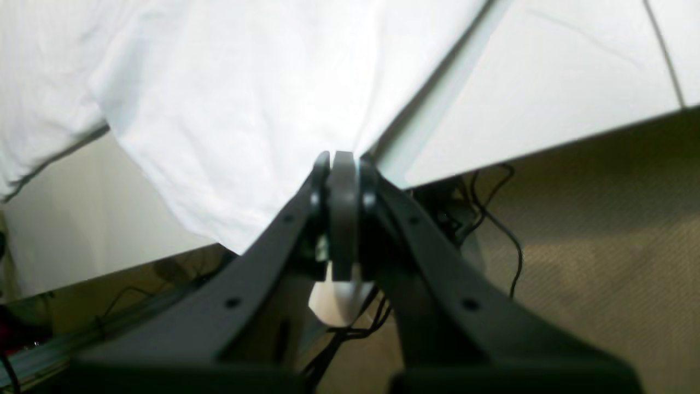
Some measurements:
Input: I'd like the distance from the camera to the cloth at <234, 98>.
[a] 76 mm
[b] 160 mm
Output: [b]
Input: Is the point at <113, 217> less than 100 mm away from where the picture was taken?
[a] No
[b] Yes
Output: [a]
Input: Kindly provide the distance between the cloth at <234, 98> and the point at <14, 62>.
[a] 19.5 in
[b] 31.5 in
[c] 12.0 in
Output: [c]
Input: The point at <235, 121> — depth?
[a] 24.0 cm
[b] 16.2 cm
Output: [b]
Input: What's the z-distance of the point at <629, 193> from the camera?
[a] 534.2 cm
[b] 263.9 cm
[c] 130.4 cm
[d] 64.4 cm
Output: [d]
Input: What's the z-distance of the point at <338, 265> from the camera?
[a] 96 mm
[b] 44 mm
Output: [a]
